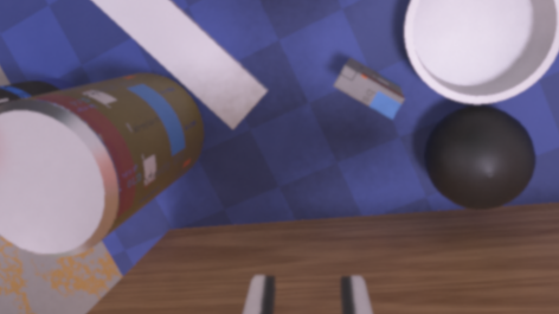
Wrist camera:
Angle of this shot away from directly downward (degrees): 21°
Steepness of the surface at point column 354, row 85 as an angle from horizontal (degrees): 0°
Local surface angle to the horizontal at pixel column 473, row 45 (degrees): 0°
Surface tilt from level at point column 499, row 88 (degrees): 86°
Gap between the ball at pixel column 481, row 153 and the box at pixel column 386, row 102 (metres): 0.025 meters
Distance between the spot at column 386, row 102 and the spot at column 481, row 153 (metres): 0.052 meters
